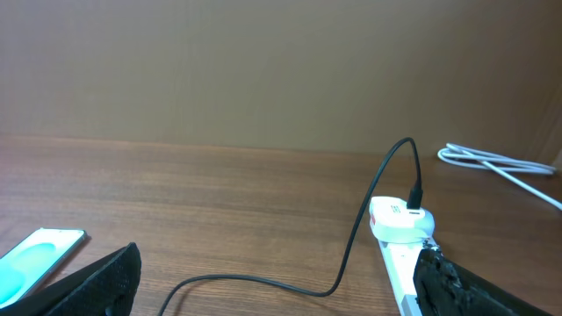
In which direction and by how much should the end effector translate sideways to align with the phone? left 11.0 inches
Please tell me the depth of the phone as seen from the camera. 12.6 inches
